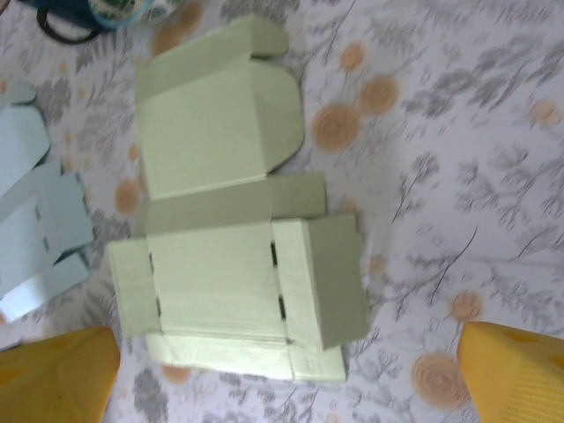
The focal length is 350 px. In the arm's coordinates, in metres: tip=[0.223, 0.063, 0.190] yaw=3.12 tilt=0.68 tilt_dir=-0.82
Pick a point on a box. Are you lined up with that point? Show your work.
Box: pixel (220, 264)
Going straight down, the gripper lands at: (407, 265)
Offset right in the picture ≈ -0.157 m
Offset up in the picture ≈ -0.004 m
Picture right, in the arm's axes = (cos(yaw), sin(yaw)) = (cos(3.12), sin(3.12)) = (-1.000, 0.022)
Picture up, in the arm's axes = (-sin(yaw), cos(yaw)) = (-0.022, -1.000)
Move = offset right × picture right + offset up × picture up = -0.157 × (-1.000, 0.022) + (-0.004) × (-0.022, -1.000) = (0.157, 0.001) m
Goal = tip + move = (0.223, 0.063) + (0.157, 0.001) = (0.380, 0.064) m
Distance to move = √(0.157² + 0.001²) = 0.157 m
Lined up (within 0.02 m)? 0.157 ≥ 0.02, so no
